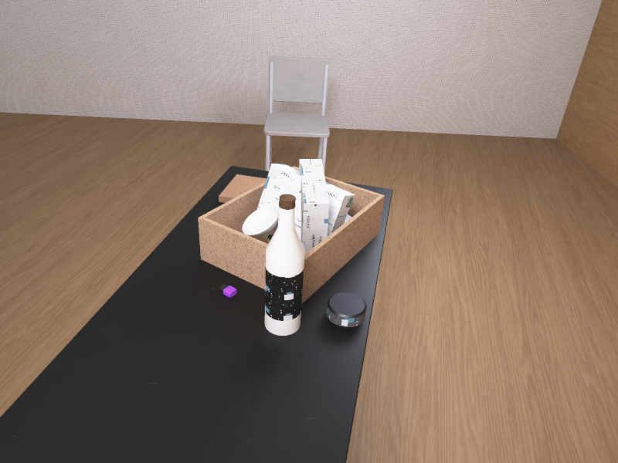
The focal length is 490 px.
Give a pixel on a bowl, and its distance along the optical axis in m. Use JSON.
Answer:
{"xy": [261, 221], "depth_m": 1.273}

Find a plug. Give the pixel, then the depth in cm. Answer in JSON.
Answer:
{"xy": [229, 290], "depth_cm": 111.1}

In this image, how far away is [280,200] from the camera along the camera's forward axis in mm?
887

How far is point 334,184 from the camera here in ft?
4.574

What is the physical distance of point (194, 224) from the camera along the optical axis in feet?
4.506

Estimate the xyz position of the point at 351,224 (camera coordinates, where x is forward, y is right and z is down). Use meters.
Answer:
(1.197, 0.103, -0.016)

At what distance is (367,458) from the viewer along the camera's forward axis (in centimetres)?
173.9

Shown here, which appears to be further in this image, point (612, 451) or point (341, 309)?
point (612, 451)

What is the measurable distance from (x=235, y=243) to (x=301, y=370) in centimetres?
34.5

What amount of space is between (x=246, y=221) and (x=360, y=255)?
0.309 metres

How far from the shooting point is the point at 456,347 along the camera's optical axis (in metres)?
2.245

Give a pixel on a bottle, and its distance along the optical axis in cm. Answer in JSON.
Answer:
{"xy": [284, 273], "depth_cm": 93.3}

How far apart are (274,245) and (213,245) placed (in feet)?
1.005

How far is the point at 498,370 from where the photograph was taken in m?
2.141

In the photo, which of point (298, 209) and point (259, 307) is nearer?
point (259, 307)

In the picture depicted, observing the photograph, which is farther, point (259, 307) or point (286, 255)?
point (259, 307)

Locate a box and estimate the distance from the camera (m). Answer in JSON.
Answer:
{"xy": [313, 203], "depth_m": 1.112}

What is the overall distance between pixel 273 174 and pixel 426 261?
179.1cm

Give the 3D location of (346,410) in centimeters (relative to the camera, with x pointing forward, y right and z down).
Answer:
(86.4, 6.6, 31.5)

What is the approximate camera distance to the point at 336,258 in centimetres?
118.8

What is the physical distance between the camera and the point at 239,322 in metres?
1.041
